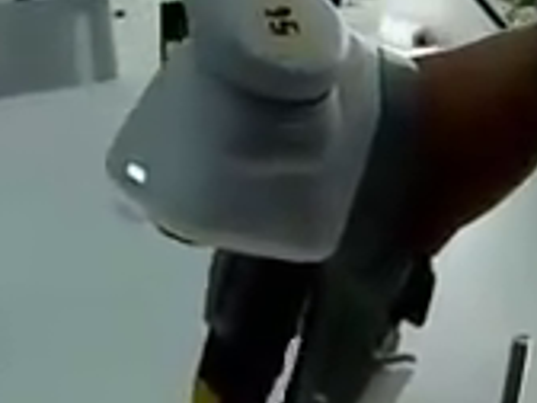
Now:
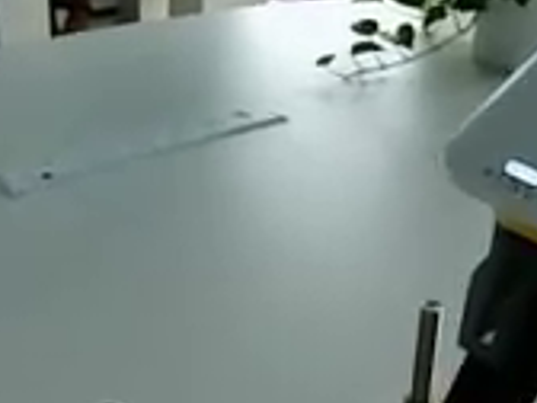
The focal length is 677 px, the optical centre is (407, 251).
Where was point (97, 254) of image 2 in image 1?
hidden
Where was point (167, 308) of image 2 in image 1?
hidden
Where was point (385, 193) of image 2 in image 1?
[486, 236]
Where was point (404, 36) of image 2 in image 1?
hidden
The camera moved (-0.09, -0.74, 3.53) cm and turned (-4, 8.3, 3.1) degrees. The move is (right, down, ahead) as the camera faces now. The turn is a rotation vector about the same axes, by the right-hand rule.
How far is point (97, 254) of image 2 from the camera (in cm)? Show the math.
Same point in image 1: hidden, so can't triangulate
Depth by eye ≈ 40.7 cm
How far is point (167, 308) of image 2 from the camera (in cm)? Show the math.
Same point in image 1: hidden, so can't triangulate
Depth by eye ≈ 36.6 cm
